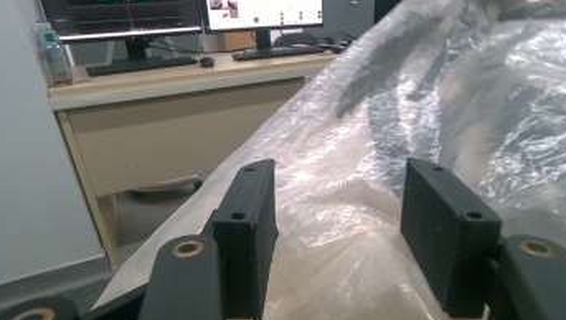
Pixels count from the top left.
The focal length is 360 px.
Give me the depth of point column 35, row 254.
Approximately 136.1 centimetres.
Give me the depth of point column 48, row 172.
Approximately 127.9 centimetres.
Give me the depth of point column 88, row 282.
Approximately 141.4 centimetres.
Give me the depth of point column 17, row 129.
Approximately 119.8 centimetres.
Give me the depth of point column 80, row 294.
Approximately 136.3 centimetres.
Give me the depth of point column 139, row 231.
Approximately 172.1 centimetres.
